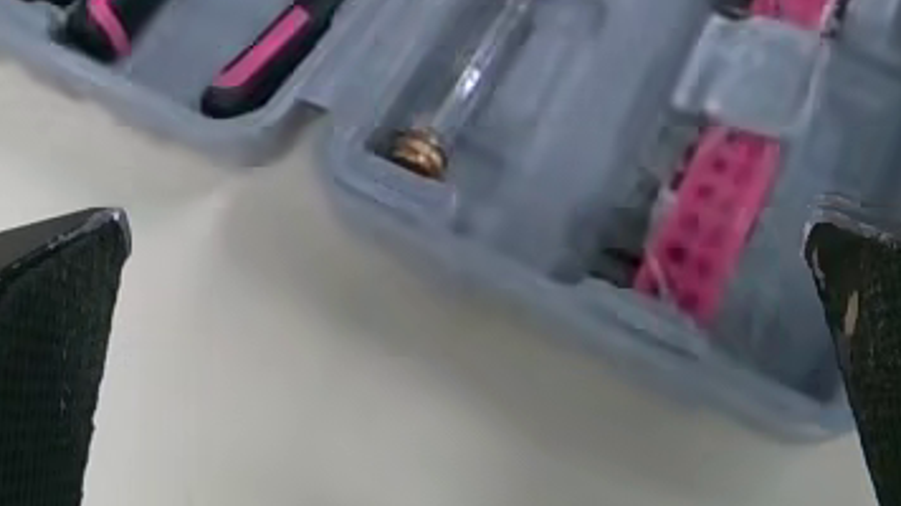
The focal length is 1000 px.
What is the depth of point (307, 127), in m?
0.229
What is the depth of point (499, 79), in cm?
22.6
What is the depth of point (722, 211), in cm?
20.1
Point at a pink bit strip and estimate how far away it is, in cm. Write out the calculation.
Pixel: (292, 21)
Edges: (224, 88), (304, 7)
Span in the image = √((304 - 224)² + (88 - 7)²) = 114 px
Actual span ≈ 2.7 cm
Distance = focal length · actual span / span in the image = 1000 · 2.7 / 114 = 23.7 cm
